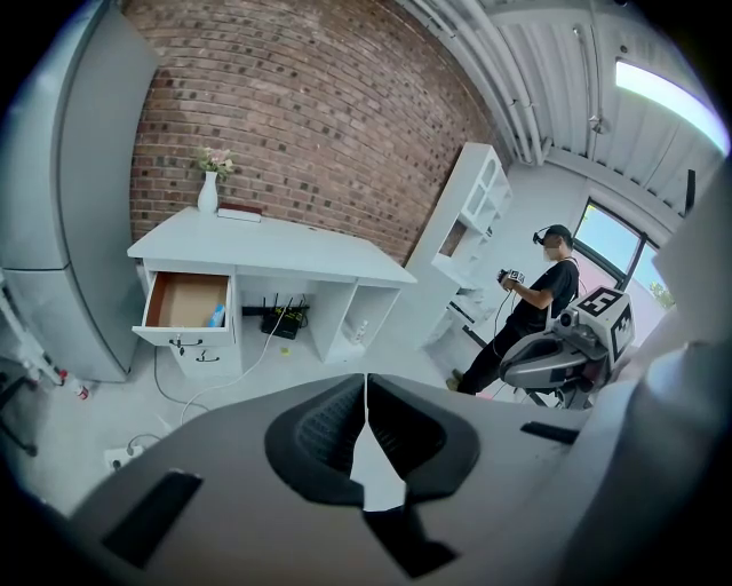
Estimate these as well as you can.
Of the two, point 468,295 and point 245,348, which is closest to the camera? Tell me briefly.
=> Measured from the camera, the closer of point 468,295 and point 245,348 is point 245,348.
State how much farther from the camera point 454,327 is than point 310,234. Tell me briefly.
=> The front-to-back separation from point 310,234 back to point 454,327 is 1.62 m.
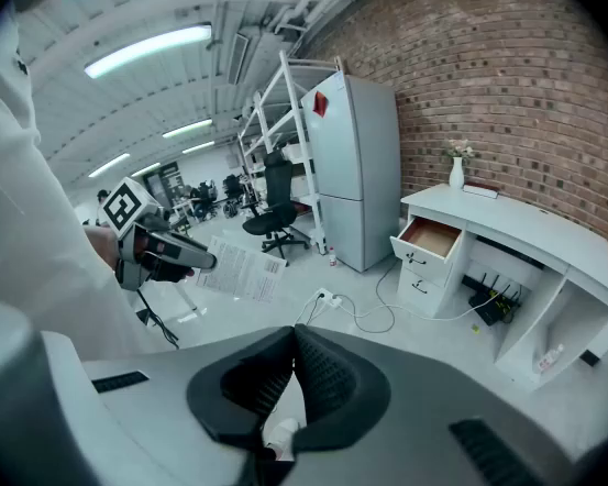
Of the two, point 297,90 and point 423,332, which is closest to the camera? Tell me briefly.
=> Measured from the camera, the closer of point 297,90 and point 423,332 is point 423,332.
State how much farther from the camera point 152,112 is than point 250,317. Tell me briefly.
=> The front-to-back separation from point 250,317 back to point 152,112 is 0.72 m.
